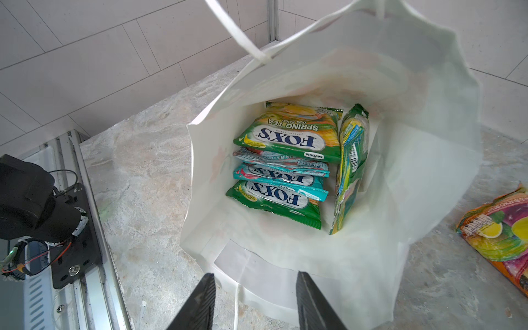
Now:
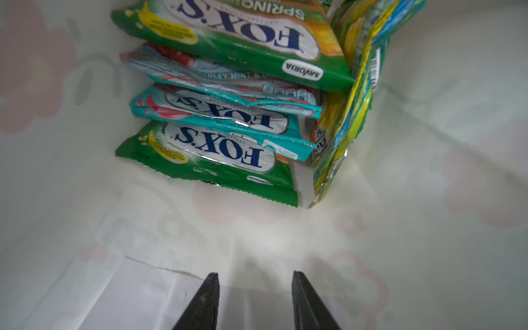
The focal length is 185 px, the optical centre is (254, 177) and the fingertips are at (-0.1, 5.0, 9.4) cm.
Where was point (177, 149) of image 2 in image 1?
[252, 194]
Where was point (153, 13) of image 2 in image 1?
[249, 138]
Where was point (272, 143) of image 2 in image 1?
[303, 191]
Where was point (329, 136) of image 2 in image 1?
[338, 188]
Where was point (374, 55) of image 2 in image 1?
[351, 148]
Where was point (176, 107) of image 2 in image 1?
[253, 173]
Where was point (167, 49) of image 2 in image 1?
[249, 150]
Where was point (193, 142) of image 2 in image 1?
[260, 190]
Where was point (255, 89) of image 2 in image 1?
[293, 163]
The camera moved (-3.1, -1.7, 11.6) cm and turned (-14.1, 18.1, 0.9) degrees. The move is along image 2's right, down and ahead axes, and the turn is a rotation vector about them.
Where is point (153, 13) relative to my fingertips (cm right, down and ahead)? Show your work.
In image 1: (249, 138)
Lens distortion: small
With the camera's turn undone = (249, 138) rotated by (14.1, -18.1, -0.9) degrees = (183, 82)
Parallax in y = 82 − 13 = 69 px
Pixels from centre = 82 − 177 = -95 px
Depth = (focal length × move down − pixels from centre × move ahead) / parallax = (185 × (-1.7) − (-95) × 11.6) / 69 = (-314.5 − (-1102)) / 69 = 787.5 / 69 = 11.4 cm
Right of the camera ≈ -6.2 cm
Down from the camera ≈ -9.5 cm
From the fingertips = (right, down, depth) − fingertips = (-6.2, -9.5, 11.4) − (-0.1, 5.0, 9.4) = (-6.1, -14.5, 2.0) cm
Would the fingertips close on that exact spot? no
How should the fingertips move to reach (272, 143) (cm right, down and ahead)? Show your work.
In image 1: (303, 191)
Lens distortion: small
With the camera's turn undone = (303, 191) rotated by (14.1, -18.1, -0.9) degrees = (243, 145)
Parallax in x = 243 − 272 = -29 px
Pixels from centre = 243 − 254 = -11 px
Depth = (focal length × move right − pixels from centre × move ahead) / parallax = (185 × (-3.1) − (-11) × 11.6) / (-29) = (-573.5 − (-127.6)) / (-29) = -445.9 / (-29) = 15.4 cm
Right of the camera = (x − centre x) × depth / focal length = (272 − 254) × 15.4 / 185 = 1.5 cm
Down from the camera = (y − centre y) × depth / focal length = (143 − 177) × 15.4 / 185 = -2.8 cm
From the fingertips = (right, down, depth) − fingertips = (1.5, -2.8, 15.4) − (-0.1, 5.0, 9.4) = (1.6, -7.8, 6.0) cm
Would the fingertips close on that exact spot? no
